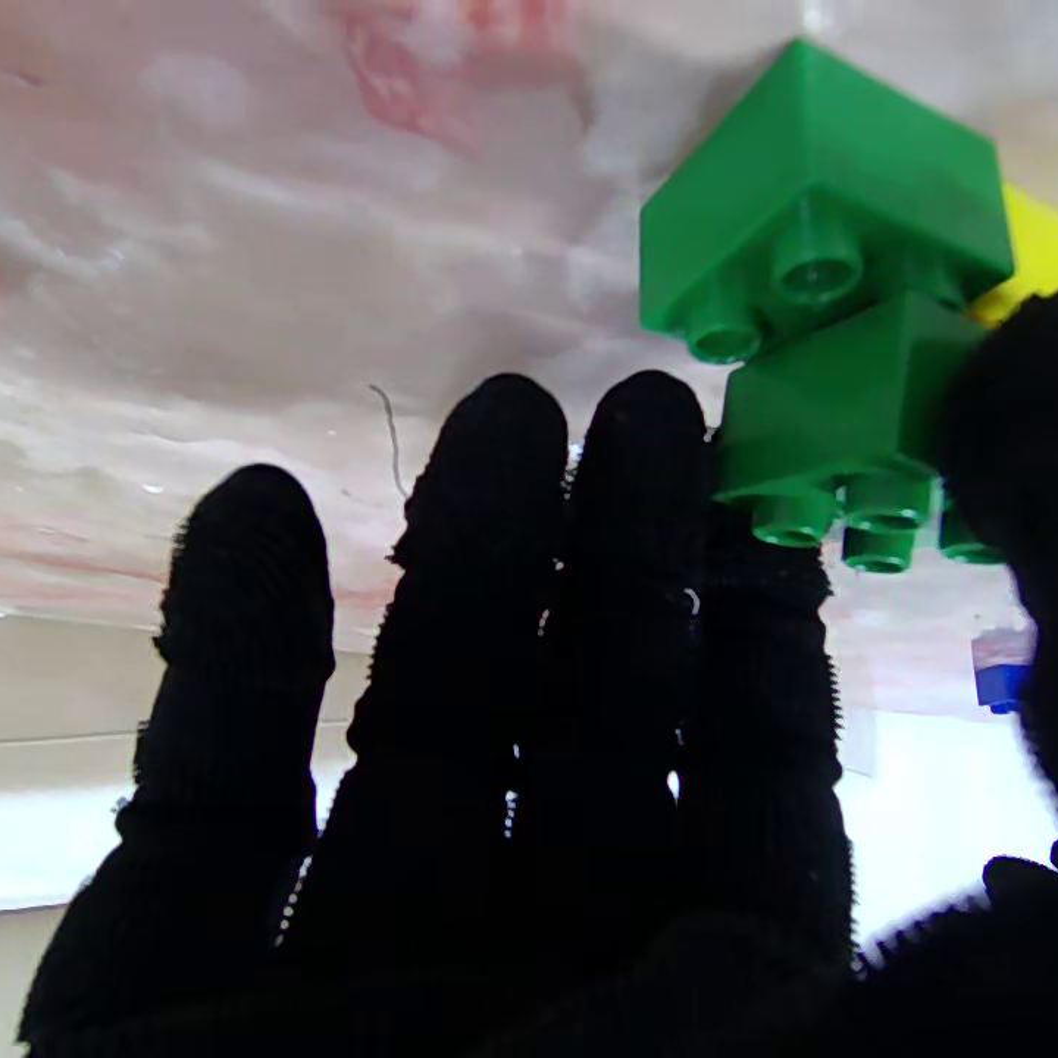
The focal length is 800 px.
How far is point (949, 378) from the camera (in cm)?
8.5
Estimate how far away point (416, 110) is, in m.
0.097
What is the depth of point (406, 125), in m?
0.100
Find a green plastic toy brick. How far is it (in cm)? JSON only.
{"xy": [828, 207], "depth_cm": 8.3}
